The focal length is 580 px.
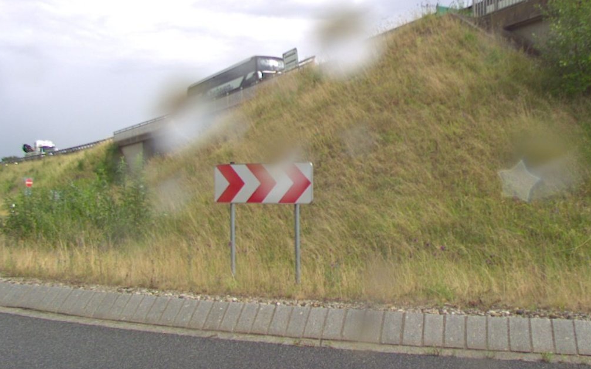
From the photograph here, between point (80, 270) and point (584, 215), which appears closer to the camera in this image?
point (584, 215)

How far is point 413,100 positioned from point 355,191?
3.49m

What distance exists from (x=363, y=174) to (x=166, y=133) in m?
38.0

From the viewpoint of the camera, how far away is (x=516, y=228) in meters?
8.90

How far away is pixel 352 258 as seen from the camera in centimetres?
907

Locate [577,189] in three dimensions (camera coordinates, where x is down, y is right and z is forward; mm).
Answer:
(79, 4762, 9660)

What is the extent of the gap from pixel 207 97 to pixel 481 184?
124ft

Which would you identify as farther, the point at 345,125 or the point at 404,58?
the point at 404,58

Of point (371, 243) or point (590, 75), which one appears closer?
point (371, 243)

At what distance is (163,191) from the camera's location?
18.0m

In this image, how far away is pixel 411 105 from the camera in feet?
42.7

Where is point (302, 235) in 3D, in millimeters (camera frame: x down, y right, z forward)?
(848, 135, 10097)

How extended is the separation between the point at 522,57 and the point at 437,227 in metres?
6.82

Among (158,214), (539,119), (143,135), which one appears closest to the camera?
(539,119)

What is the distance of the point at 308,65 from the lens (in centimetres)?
2303

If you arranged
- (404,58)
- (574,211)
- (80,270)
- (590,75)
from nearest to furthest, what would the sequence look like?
(574,211) → (80,270) → (590,75) → (404,58)

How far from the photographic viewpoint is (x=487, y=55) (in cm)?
1413

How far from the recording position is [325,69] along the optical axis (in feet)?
65.5

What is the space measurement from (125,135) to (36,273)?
51.3 metres

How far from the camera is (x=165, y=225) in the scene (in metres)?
13.2

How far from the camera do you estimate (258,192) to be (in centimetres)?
762

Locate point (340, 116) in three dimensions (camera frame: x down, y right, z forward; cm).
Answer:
(-159, 108, 1397)

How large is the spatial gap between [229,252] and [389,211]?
2820 mm
